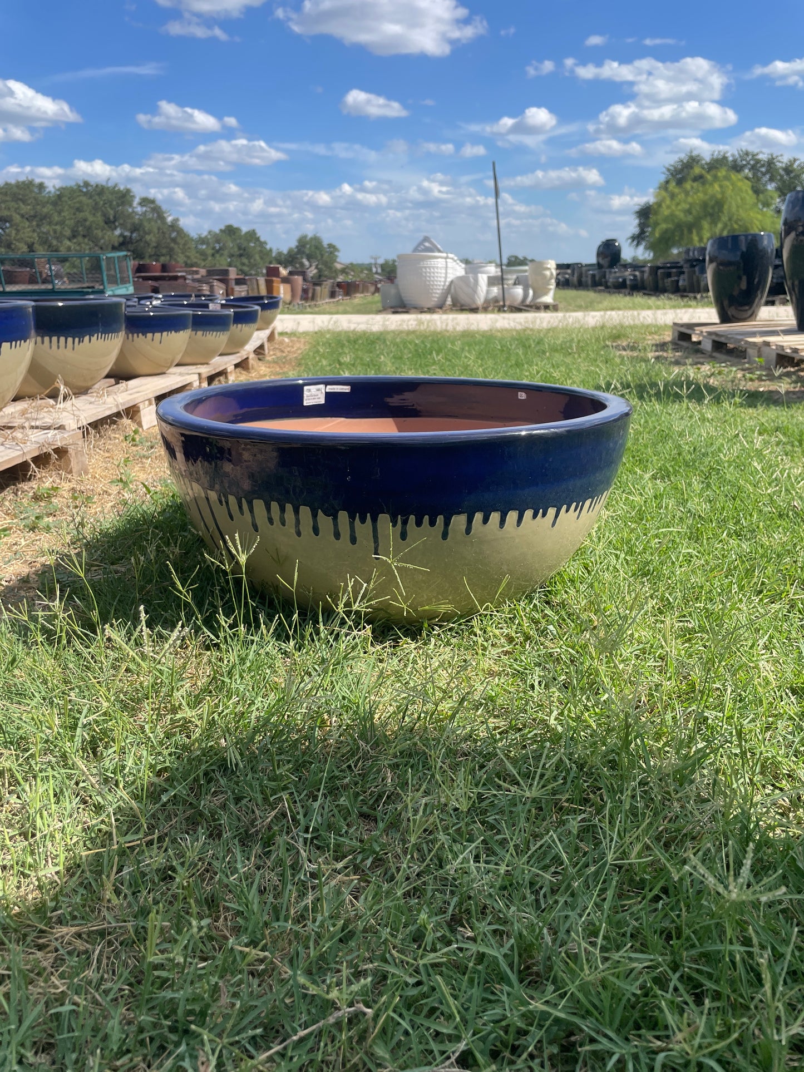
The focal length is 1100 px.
The planter rim at 391,440 sits 1.64 metres from the camera.
Checking the cobalt blue pot at 394,485 against point 147,603, the one with less depth is the cobalt blue pot at 394,485.
From the lens, point 260,521 is about 1.75 metres away.
The camera sees point 800,706 at a depth of 1.65 metres.
Point 587,830 is at a depth of 1.44 metres.
